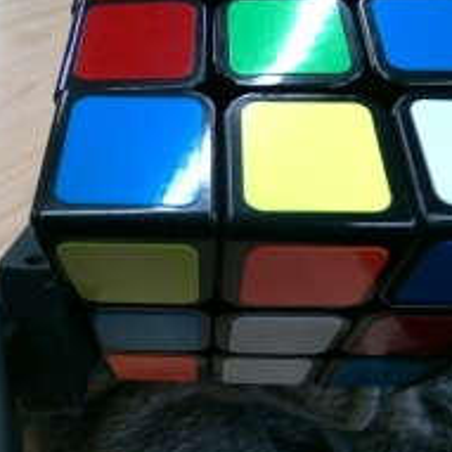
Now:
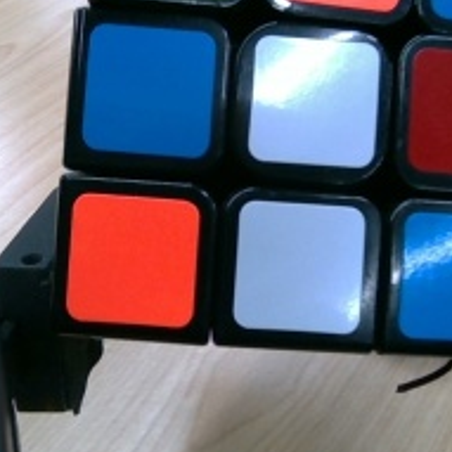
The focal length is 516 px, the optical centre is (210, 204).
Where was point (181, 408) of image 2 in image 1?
out of view
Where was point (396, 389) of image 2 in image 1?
out of view
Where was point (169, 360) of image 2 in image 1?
out of view
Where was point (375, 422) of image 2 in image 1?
out of view
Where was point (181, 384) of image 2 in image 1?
out of view
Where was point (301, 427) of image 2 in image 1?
out of view
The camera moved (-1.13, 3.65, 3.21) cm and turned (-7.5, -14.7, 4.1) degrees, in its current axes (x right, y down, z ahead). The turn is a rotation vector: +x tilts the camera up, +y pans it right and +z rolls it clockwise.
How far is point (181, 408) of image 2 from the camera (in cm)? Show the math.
Same point in image 1: out of view, so can't triangulate
Estimated depth: about 14.6 cm
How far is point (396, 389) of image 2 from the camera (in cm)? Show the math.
Same point in image 1: out of view, so can't triangulate
Estimated depth: about 14.6 cm
